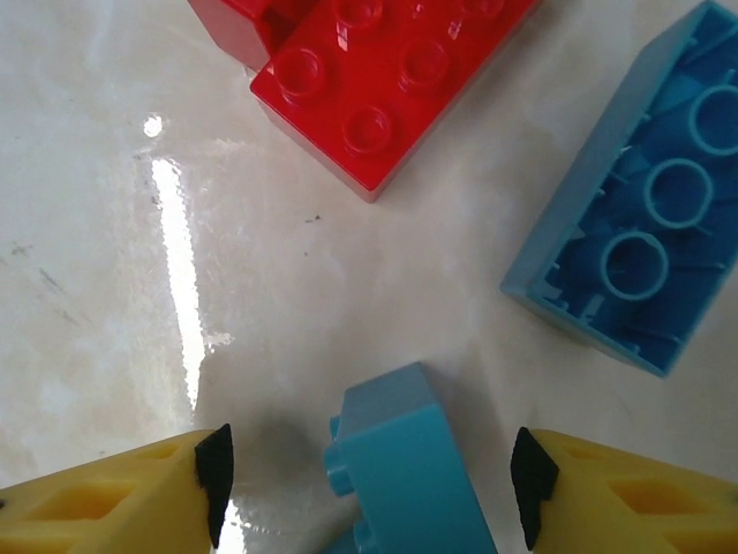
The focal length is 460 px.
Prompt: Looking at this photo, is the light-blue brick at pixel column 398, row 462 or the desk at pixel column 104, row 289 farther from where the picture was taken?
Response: The desk, it's more distant.

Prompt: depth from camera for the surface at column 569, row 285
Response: Estimated at 9.4 cm.

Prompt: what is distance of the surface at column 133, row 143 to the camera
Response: I'd estimate 10.6 cm.

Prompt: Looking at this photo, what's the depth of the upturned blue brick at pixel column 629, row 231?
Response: Its depth is about 8.7 cm.

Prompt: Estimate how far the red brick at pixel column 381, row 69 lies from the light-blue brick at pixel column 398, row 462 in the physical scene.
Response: About 7.3 cm.

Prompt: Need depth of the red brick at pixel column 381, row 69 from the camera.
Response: Around 8.8 cm.

